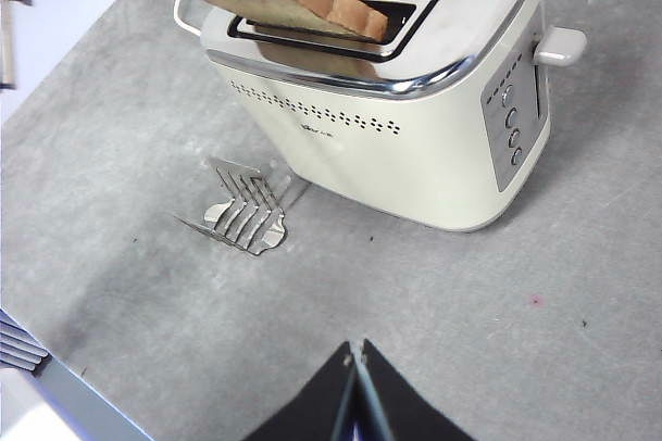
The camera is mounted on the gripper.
Prompt: How far is the toaster at 435,129 from where the fingertips are in cm?
Response: 22.2

Prompt: State the lateral offset of the rack at 249,206 with respect to the gripper tips. [cm] Positive means left.
Response: +11.8

Prompt: what's the side-to-side gap from the fingers to the lever at 559,42
[cm] Count left as positive.
Response: -13.0

Prompt: What distance along the pointing axis separates the jaws from the lever at 559,42 in cm?
Response: 24.1

